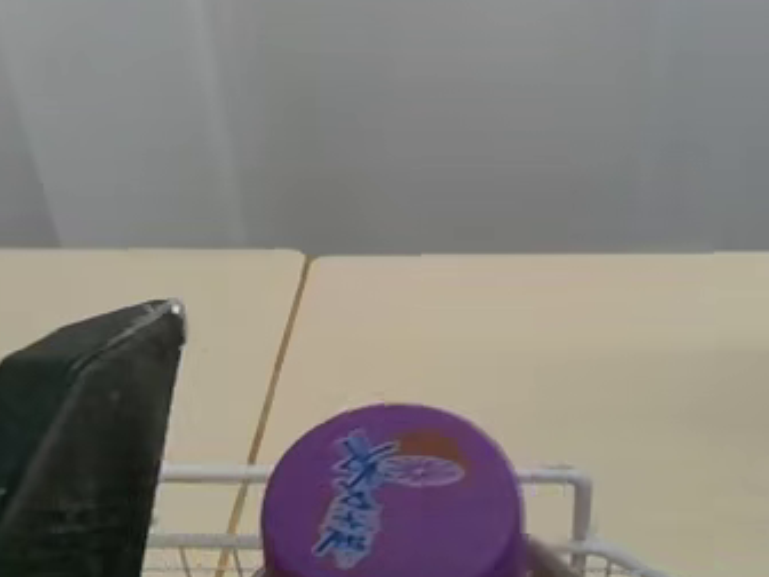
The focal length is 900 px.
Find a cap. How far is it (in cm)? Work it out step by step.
Location: (392, 509)
Opposite edges: (268, 569), (523, 539)
Span in pixels = √((523 − 268)² + (569 − 539)²) = 257 px
Real span ≈ 2.7 cm
Distance from the camera = focal length × real span ÷ span in pixels = 900 × 2.7 ÷ 257 = 9.5 cm
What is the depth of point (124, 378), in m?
0.083
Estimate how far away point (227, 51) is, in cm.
79.2
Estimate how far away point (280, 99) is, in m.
0.816
